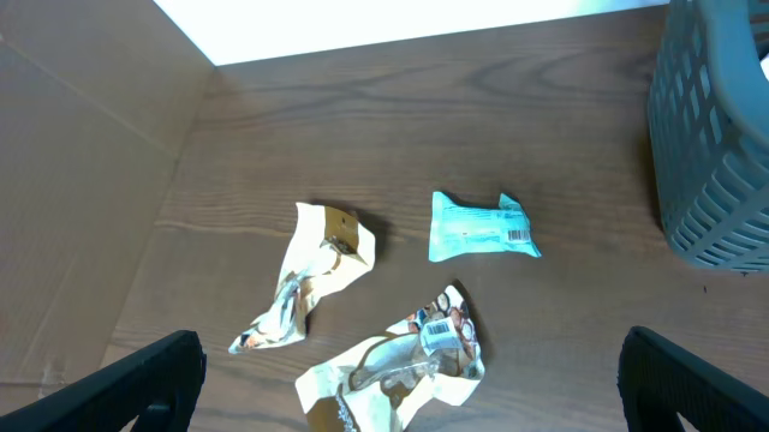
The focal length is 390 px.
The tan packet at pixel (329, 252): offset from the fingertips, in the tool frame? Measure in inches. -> The gripper should go 2.8 inches left, 7.0 inches down and 13.3 inches forward.
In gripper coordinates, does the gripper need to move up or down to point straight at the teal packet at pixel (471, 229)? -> It's down in the gripper's frame.
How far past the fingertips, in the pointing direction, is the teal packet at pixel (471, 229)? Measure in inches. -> Close to 12.6 inches.
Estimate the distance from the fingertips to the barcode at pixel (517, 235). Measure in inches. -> Around 14.2 inches to the barcode at pixel (517, 235).
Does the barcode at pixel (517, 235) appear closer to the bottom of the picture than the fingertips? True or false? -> False.
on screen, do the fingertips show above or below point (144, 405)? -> In the 2D image, the fingertips are above point (144, 405).
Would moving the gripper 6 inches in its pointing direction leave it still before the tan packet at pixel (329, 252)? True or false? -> true
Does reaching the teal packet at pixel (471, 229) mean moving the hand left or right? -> I'd say right.
